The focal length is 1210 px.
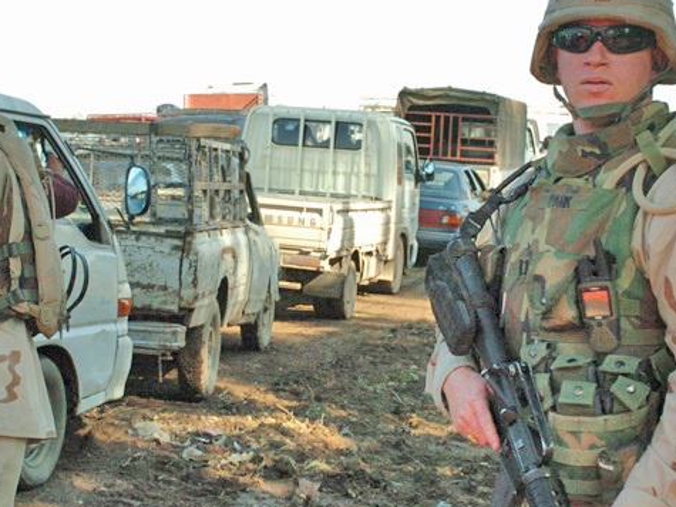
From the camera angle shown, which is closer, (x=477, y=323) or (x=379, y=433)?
(x=477, y=323)

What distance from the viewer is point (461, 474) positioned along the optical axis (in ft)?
23.4

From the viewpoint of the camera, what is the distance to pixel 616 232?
2.23 metres

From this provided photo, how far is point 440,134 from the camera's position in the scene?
24.1 meters

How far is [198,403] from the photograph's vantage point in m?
8.81

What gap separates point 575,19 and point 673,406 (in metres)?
0.77

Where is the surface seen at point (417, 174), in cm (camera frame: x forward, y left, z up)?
(1737, -113, 113)

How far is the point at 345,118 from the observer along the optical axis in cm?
1602

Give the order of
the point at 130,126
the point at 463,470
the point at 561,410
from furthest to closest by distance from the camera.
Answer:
the point at 130,126
the point at 463,470
the point at 561,410

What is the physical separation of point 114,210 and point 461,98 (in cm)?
1607

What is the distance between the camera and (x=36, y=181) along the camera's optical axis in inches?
133

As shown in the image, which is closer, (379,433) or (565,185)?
(565,185)

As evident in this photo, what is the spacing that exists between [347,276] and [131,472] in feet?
24.5

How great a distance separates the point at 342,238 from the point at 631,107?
11133 millimetres

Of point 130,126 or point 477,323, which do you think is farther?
point 130,126

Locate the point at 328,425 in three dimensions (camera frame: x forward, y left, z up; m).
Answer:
(8.27, 0.07, -1.17)

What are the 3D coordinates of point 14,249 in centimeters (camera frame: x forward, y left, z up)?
(323, 87, 1)

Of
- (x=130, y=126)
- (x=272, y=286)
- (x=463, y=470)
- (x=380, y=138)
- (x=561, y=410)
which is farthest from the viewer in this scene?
(x=380, y=138)

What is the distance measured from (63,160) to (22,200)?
332cm

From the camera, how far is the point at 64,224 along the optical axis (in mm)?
6212

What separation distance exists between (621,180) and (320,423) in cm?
611

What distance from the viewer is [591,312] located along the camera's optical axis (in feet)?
7.25

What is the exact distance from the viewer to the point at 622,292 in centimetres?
220
